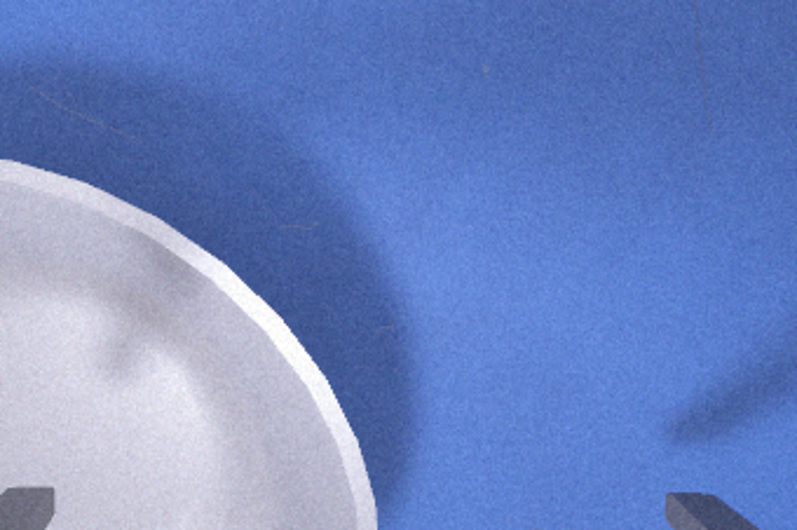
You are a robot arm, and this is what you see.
Input: Is the gripper lined up with the bowl at [31, 371] to within 3 centimeters? Write 1 for yes and 0 for no.
Output: 0
Input: Is the gripper lined up with the spot at pixel [402, 247] to within 2 centimeters? Write 1 for yes and 0 for no.
Output: 0
Input: How far is it, along the gripper's heading, from the fingertips to the bowl at [31, 371], in cm?
Output: Approximately 3 centimeters.
